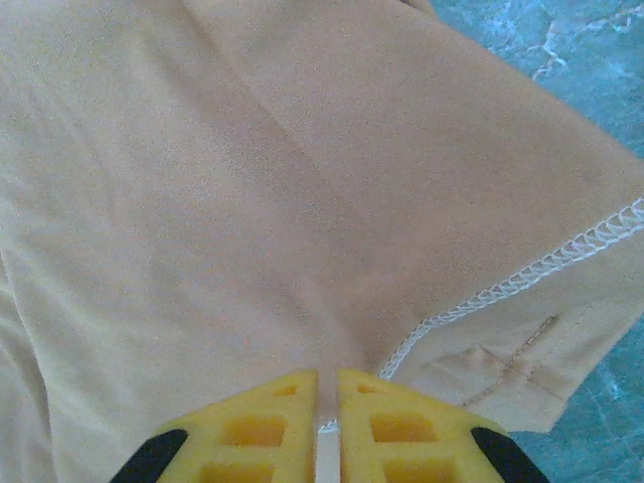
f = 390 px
Query: whats the distance to the cloth near 249,188 from the gripper fingers
Answer in a sentence.
Result: The cloth near 249,188 lies roughly 6 centimeters from the fingertips.
Query: Determine the lateral and vertical displacement of the end effector required to align it with the stitched hem near 625,223 in the tool frame. Answer in a sentence.
Result: Along its own axes, the gripper should go toward the stitched hem near 625,223 by 6 centimeters to the right and 4 centimeters up.
Query: Along the tool's pointing axis, how far past the tip is the stitched hem near 625,223? Answer in a sentence.
Result: Along the tool axis, the stitched hem near 625,223 sits beyond the tool tip by 1 centimeter.
